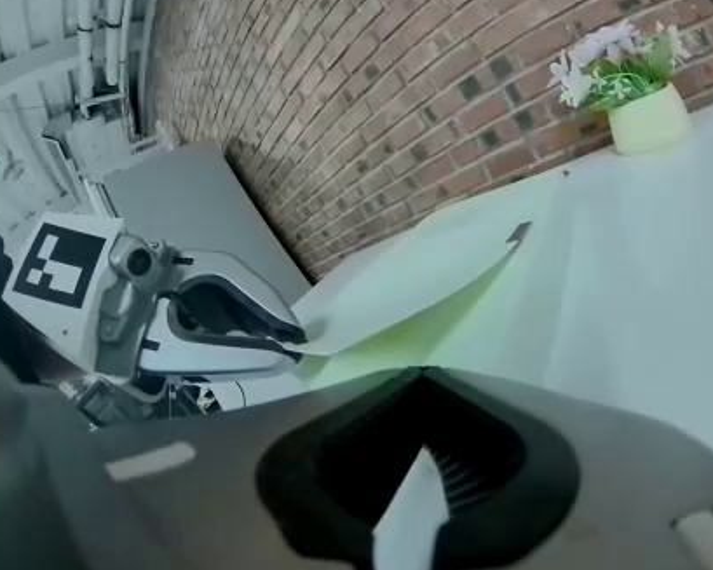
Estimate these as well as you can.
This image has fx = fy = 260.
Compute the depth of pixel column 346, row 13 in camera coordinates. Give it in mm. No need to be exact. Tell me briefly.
445mm from the camera.

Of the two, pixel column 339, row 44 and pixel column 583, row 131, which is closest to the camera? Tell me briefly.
I'd say pixel column 583, row 131.

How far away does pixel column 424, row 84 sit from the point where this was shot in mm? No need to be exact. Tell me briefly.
462mm from the camera.

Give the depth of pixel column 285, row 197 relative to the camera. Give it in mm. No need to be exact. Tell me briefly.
Roughly 1054mm.

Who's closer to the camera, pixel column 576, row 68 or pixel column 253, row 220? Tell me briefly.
I'd say pixel column 576, row 68.

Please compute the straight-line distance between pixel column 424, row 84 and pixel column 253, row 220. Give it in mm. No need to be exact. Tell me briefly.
Around 880mm.

